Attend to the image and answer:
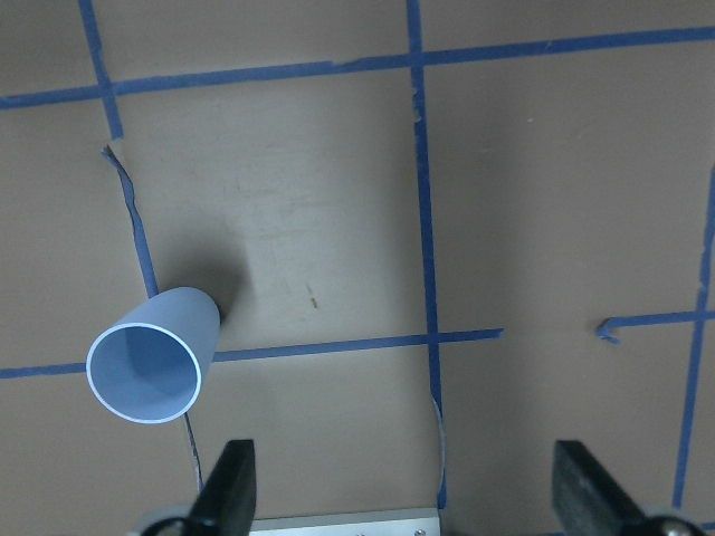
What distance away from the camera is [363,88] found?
0.402m

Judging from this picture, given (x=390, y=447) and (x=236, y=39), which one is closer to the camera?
(x=236, y=39)

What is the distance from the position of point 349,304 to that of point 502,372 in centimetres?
15.9

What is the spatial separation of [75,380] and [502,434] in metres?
0.410

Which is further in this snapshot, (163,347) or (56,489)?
(56,489)

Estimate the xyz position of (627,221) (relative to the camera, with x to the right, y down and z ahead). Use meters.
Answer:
(0.225, -0.039, 0.439)

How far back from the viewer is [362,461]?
0.516 meters

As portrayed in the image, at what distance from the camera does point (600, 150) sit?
1.375 feet

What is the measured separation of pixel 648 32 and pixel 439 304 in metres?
0.268

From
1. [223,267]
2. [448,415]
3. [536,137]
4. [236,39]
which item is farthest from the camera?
[448,415]

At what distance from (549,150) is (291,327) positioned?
10.52 inches

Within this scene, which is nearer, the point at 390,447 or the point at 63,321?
the point at 63,321

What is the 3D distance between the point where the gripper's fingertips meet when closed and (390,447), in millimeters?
370

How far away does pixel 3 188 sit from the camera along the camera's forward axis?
16.64 inches

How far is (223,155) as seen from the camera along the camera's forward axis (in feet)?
1.368

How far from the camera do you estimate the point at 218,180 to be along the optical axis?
1.390 ft

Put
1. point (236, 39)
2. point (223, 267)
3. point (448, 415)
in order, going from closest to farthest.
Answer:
point (236, 39)
point (223, 267)
point (448, 415)

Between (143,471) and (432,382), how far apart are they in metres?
0.302

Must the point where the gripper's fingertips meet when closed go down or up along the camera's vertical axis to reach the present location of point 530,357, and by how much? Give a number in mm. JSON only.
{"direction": "down", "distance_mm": 26}

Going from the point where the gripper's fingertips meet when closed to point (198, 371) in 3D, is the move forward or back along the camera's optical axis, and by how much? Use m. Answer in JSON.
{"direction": "forward", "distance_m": 0.202}

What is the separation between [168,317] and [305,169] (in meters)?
0.157

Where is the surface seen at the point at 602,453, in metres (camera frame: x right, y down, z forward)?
(0.240, 0.187, 0.516)

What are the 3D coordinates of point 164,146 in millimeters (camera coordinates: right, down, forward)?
(-158, -96, 414)

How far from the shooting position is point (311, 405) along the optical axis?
0.494 m

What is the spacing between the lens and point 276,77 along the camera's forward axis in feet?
1.307

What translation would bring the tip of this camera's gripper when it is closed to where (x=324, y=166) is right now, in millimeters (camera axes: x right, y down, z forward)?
(-43, -140, 260)

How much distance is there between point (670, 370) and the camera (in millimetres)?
486
